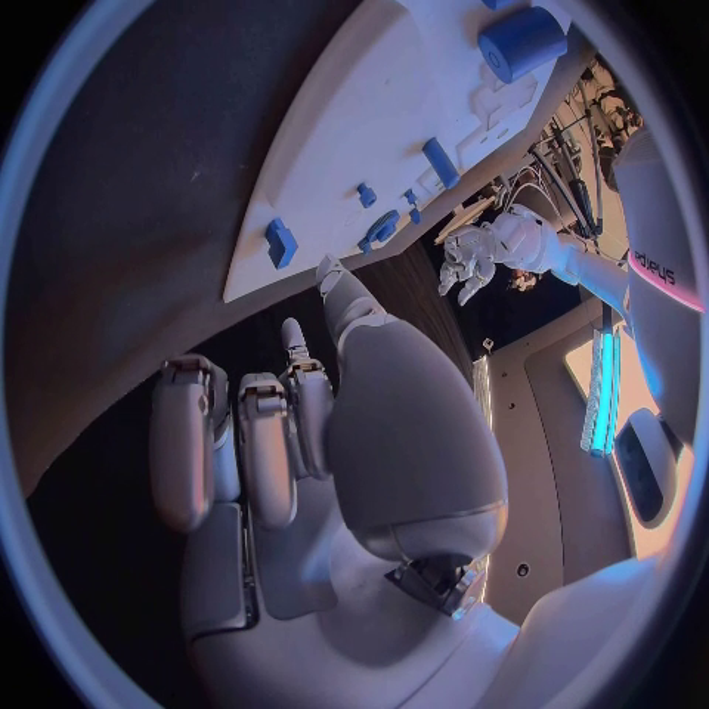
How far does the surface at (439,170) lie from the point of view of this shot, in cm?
13.2
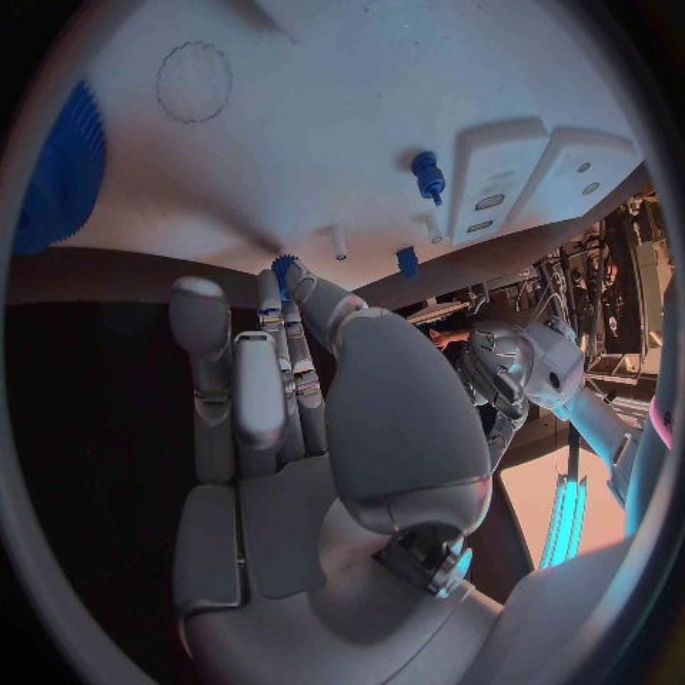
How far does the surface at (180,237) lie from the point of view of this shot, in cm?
7.8
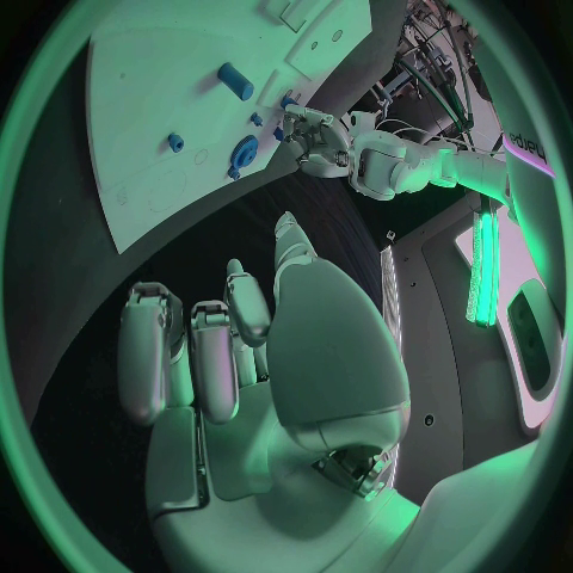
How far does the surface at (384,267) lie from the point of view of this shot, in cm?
215.2
